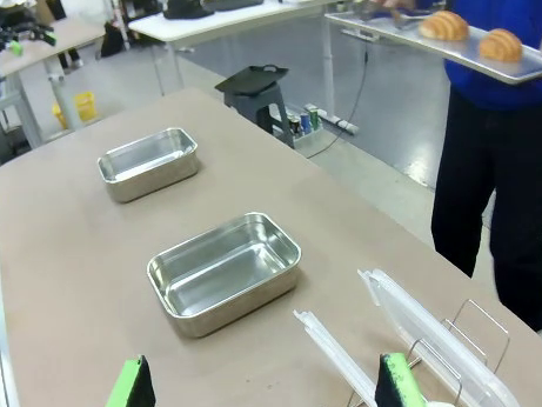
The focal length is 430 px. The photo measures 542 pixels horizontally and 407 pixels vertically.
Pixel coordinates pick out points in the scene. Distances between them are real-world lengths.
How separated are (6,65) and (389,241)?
7.866ft

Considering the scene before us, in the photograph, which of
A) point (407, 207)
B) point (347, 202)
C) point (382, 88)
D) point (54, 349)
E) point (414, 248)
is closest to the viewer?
point (54, 349)

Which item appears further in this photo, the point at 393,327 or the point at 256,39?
the point at 256,39

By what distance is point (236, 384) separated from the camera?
45.3 cm

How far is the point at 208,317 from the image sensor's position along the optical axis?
0.488 meters

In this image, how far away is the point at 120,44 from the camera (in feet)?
14.684

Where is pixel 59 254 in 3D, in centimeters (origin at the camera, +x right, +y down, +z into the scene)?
(-36.0, 8.4, 66.2)

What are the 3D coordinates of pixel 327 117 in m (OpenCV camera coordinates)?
(0.370, -0.562, 2.726)

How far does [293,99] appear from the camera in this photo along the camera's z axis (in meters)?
2.982

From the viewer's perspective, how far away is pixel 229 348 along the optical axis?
493mm

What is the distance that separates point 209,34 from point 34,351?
1.471m

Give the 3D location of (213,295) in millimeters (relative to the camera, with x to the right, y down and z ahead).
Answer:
(-77, 124, 562)

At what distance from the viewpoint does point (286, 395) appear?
1.427 feet

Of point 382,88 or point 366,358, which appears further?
point 382,88

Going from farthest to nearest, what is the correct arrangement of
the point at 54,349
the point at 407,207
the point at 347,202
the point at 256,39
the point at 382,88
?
the point at 256,39 → the point at 382,88 → the point at 407,207 → the point at 347,202 → the point at 54,349

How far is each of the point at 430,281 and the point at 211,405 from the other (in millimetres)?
325

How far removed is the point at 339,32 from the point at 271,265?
4.339m

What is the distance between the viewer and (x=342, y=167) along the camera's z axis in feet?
7.669

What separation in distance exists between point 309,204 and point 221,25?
1255mm

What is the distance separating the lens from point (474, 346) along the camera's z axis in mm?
450

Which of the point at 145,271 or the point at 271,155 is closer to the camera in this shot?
the point at 145,271

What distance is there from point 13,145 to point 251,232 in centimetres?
247.9

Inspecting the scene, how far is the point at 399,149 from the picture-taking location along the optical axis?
2423 mm
